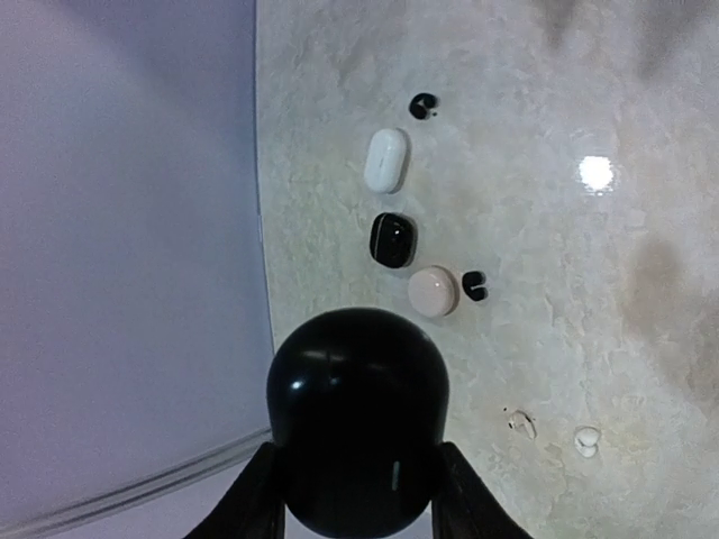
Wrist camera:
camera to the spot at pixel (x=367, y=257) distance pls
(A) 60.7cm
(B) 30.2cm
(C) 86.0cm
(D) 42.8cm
D

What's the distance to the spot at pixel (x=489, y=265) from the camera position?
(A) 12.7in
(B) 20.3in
A

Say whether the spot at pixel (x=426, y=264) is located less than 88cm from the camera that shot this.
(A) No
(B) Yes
B

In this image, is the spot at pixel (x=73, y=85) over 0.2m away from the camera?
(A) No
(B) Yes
B

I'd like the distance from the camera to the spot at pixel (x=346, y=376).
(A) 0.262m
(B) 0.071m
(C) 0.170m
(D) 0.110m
B

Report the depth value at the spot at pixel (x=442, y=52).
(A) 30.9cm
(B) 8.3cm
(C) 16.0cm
A

